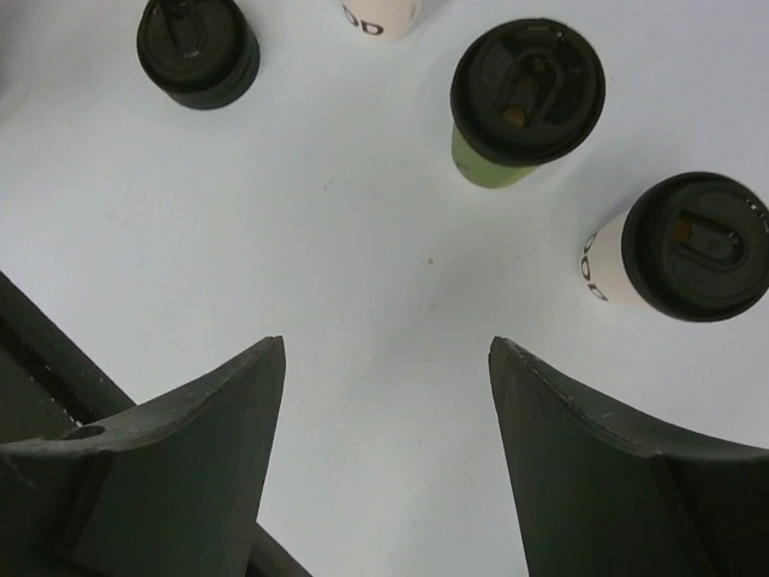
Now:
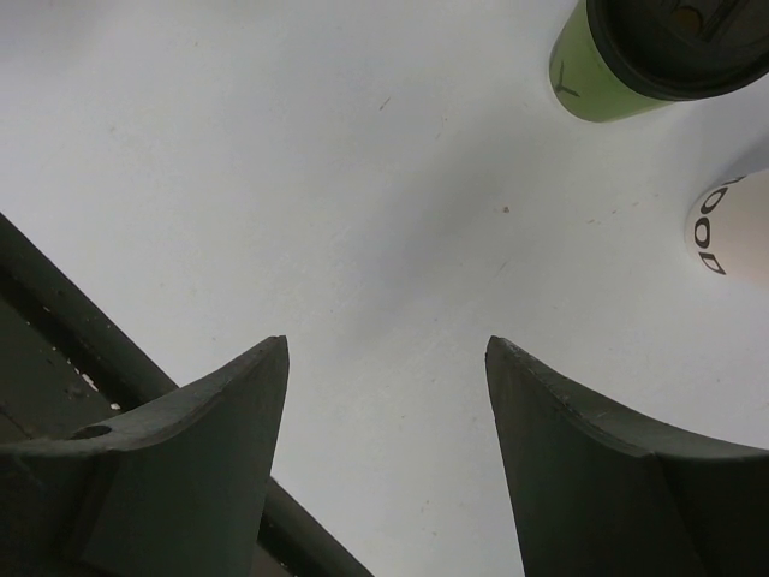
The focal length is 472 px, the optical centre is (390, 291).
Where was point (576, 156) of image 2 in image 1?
[482, 216]
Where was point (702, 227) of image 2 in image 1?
[584, 264]
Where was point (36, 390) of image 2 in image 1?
[34, 439]
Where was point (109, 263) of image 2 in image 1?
[104, 324]
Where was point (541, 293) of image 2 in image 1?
[466, 328]
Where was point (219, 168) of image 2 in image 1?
[197, 242]
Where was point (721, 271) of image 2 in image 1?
[604, 297]
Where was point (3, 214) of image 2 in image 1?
[16, 286]
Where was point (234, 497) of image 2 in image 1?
on the gripper
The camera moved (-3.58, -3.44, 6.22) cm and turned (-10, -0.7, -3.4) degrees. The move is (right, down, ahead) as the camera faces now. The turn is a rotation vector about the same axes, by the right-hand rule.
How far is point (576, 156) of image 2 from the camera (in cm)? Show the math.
Match in image 1: (482, 216)
Lens distortion: small
Without the rotation = (482, 216) rotated by (10, 0.7, 3.4) degrees = (499, 134)
Parallax in x = 499 - 576 = -77 px
Pixels from centre = 499 - 390 = 109 px
Depth = (focal length * move right - pixels from centre * move ahead) / parallax = (472 * (-3.58) - 109 * 6.22) / (-77) = (-1689.76 - 677.98) / (-77) = -2367.74 / (-77) = 30.7 cm
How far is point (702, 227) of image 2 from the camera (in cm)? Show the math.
Match in image 1: (584, 264)
Lens distortion: small
Without the rotation = (584, 264) rotated by (10, 0.7, 3.4) degrees = (599, 192)
Parallax in x = 599 - 702 = -103 px
Pixels from centre = 599 - 390 = 209 px
Depth = (focal length * move right - pixels from centre * move ahead) / parallax = (472 * (-3.58) - 209 * 6.22) / (-103) = (-1689.76 - 1299.98) / (-103) = -2989.74 / (-103) = 29.0 cm
